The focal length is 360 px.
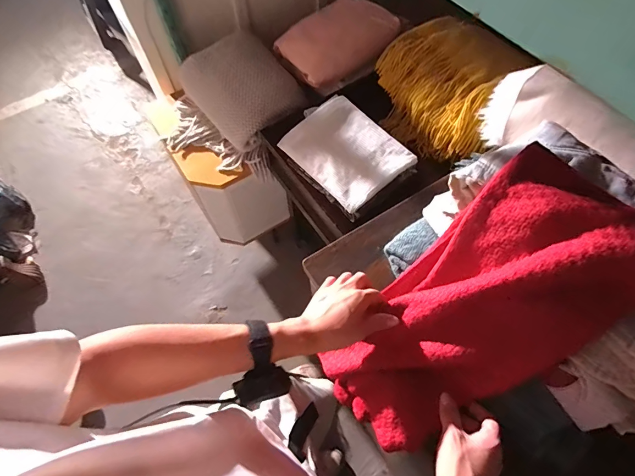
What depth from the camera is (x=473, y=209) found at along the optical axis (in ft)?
1.618

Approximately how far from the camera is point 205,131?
1179mm

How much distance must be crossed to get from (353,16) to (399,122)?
19.27 inches

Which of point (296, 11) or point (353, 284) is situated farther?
point (296, 11)

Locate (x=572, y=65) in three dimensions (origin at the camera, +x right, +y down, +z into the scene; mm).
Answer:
(136, -92, 195)

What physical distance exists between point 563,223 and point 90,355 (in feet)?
1.786

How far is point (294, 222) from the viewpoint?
1.663 meters

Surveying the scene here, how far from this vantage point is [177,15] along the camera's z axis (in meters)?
1.106

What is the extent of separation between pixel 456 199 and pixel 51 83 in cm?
263.1

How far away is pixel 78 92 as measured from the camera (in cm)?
211.1

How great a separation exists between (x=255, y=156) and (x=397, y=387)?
82.8cm

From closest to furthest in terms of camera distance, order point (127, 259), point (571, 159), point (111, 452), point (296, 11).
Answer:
point (111, 452) < point (571, 159) < point (296, 11) < point (127, 259)

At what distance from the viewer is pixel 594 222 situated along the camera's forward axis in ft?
1.408

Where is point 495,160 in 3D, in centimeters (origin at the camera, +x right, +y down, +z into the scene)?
(25.1, -10.9, 51.3)

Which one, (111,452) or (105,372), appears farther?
(105,372)

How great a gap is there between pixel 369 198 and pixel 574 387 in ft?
1.594

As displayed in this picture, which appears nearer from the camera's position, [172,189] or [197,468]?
[197,468]

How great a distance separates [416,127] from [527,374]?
2.151 ft

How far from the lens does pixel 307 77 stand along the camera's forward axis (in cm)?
113.4

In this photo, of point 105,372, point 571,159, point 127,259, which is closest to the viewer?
point 105,372

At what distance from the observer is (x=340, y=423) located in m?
1.426

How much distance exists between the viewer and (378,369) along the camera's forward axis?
53.8 cm

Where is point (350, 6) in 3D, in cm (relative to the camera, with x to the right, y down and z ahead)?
(11.0, -77.6, 120.9)
